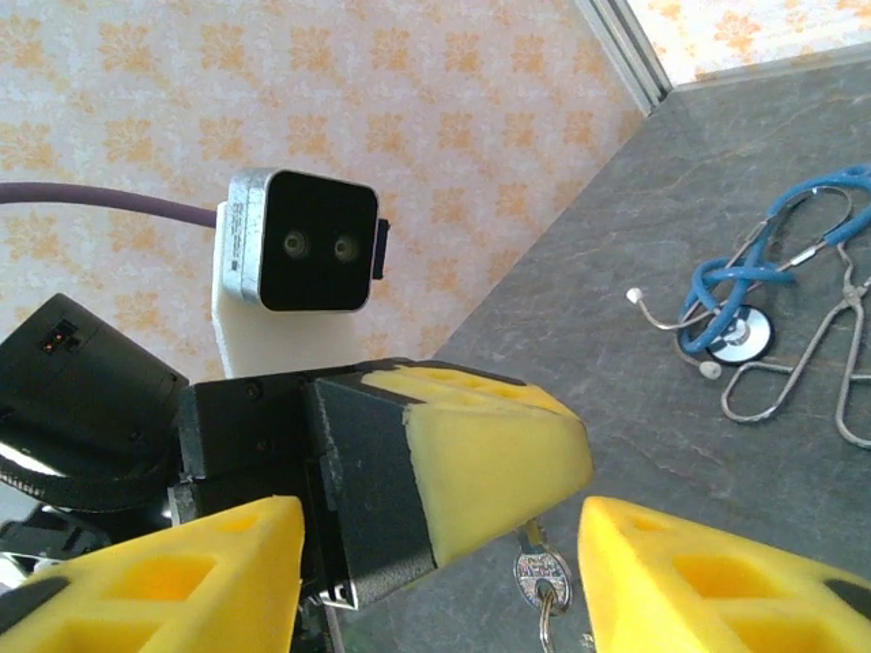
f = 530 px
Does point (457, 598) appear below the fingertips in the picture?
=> Yes.
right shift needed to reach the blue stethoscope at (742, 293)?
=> Yes.
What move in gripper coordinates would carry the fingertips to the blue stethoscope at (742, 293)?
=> Right by 8.3 in, then down by 2.8 in, then forward by 10.8 in.
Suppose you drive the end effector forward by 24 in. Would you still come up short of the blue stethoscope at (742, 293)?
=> No.
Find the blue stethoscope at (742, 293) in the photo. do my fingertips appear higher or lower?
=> Lower.
